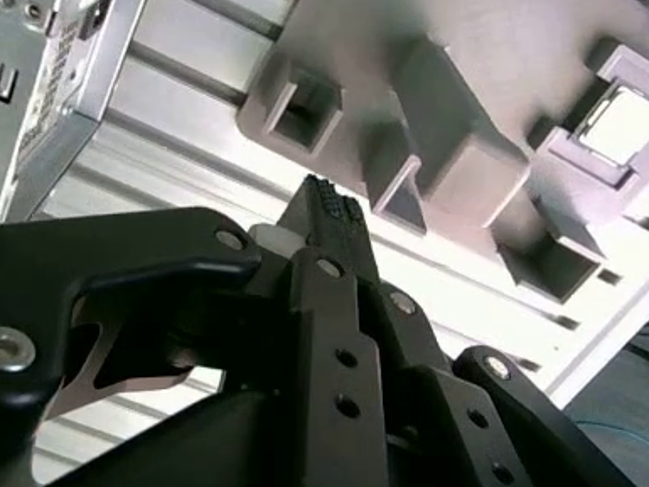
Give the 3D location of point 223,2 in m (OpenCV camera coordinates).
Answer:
(-0.051, -0.121, 0.336)

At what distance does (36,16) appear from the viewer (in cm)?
17.0

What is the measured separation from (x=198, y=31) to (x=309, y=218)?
0.227 metres

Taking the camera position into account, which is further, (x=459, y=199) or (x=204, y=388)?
(x=204, y=388)

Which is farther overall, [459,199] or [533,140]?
[533,140]

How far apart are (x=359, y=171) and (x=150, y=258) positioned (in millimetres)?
286

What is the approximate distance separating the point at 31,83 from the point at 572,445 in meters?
0.159

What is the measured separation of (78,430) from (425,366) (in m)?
0.443

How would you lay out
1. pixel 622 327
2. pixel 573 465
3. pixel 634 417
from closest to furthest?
pixel 573 465
pixel 622 327
pixel 634 417

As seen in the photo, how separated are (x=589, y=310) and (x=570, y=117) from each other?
0.456 ft

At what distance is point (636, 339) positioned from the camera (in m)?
1.458

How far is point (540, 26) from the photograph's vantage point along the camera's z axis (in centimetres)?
34.1

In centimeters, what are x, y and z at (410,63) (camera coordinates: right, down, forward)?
(4.3, -9.1, 34.3)

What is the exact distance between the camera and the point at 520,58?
0.348 m

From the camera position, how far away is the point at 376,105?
0.358 m

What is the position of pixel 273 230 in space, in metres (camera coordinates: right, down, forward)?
(-0.011, -0.003, 0.140)

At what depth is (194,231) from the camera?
11.2cm

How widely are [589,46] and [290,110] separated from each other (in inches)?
6.03

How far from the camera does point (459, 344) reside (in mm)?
450

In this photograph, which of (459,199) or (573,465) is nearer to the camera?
(573,465)

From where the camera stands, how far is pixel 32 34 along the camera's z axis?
0.565 ft

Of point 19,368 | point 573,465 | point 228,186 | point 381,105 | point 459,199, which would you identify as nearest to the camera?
point 19,368

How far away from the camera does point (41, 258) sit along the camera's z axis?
0.087 meters
